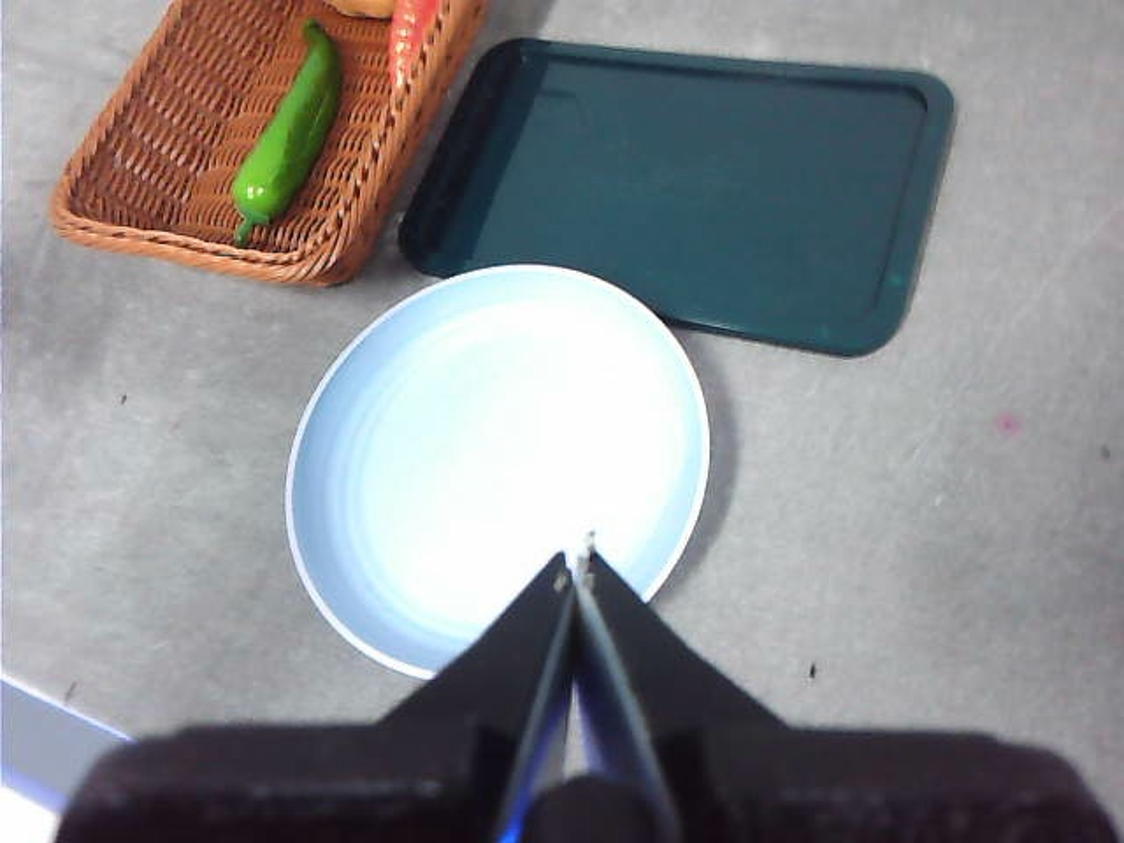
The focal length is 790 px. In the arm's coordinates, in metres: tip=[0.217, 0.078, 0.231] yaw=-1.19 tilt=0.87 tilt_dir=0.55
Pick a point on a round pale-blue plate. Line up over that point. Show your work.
Round pale-blue plate: pixel (353, 492)
Where the gripper would land: (680, 745)
Offset right in the picture: about -0.155 m
Offset up in the picture: about 0.118 m
Picture right, in the arm's axes = (cos(yaw), sin(yaw)) = (cos(-1.19), sin(-1.19)) = (0.372, -0.928)
Picture up, in the arm's axes = (-sin(yaw), cos(yaw)) = (0.928, 0.372)
Move = offset right * picture right + offset up * picture up = -0.155 * (0.372, -0.928) + 0.118 * (0.928, 0.372) = (0.052, 0.188) m
Goal = tip + move = (0.217, 0.078) + (0.052, 0.188) = (0.269, 0.266) m
Distance to move = sqrt(0.052^2 + 0.188^2) = 0.195 m
Lined up before moving (within 0.02 m)? 0.195 >= 0.02, so no
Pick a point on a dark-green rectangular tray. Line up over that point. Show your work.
Dark-green rectangular tray: pixel (810, 178)
Where the gripper would land: (680, 745)
Offset right in the picture: about 0.081 m
Offset up in the picture: about 0.262 m
Picture right, in the arm's axes = (cos(yaw), sin(yaw)) = (cos(-1.19), sin(-1.19)) = (0.372, -0.928)
Picture up, in the arm's axes = (-sin(yaw), cos(yaw)) = (0.928, 0.372)
Move = offset right * picture right + offset up * picture up = 0.081 * (0.372, -0.928) + 0.262 * (0.928, 0.372) = (0.273, 0.022) m
Goal = tip + move = (0.217, 0.078) + (0.273, 0.022) = (0.490, 0.100) m
Distance to move = sqrt(0.273^2 + 0.022^2) = 0.274 m
Lined up before moving (within 0.02 m)? 0.274 >= 0.02, so no
